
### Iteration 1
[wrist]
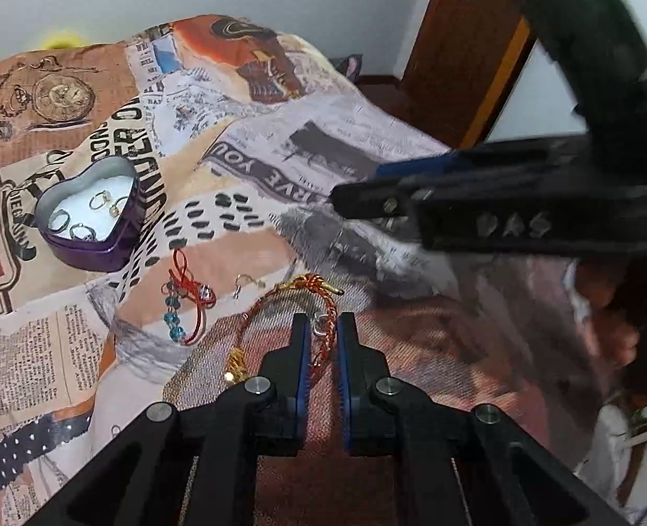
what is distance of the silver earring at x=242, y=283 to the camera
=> Roughly 6.8 in
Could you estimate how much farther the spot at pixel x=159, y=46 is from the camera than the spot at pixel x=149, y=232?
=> Roughly 12.9 in
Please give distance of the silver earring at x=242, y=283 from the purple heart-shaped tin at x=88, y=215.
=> Roughly 5.9 in

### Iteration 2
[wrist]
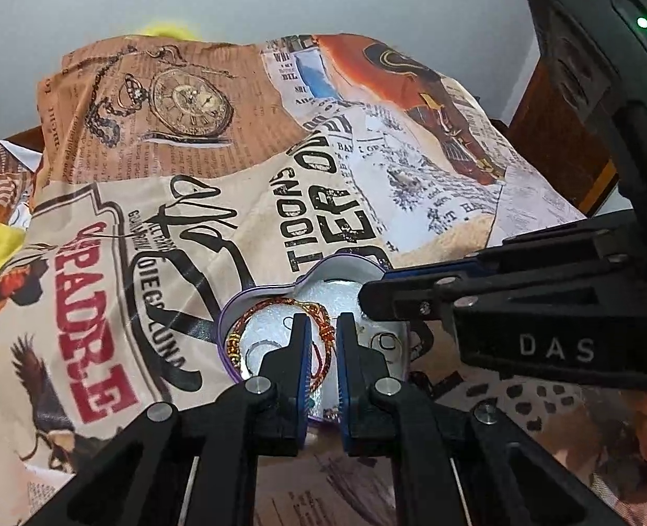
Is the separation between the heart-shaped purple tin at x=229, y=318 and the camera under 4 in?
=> No
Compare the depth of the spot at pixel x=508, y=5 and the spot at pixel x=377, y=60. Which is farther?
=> The spot at pixel x=508, y=5
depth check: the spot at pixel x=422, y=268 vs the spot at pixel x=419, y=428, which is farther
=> The spot at pixel x=422, y=268
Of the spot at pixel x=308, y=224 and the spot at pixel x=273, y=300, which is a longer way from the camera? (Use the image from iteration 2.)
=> The spot at pixel x=308, y=224
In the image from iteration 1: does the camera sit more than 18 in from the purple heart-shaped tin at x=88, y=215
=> No
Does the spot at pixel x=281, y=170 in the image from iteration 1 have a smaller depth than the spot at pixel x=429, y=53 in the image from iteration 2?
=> Yes
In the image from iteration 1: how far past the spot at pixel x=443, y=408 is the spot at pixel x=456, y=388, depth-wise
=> Roughly 1.9 in
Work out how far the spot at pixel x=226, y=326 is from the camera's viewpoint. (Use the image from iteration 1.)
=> Roughly 6.1 in
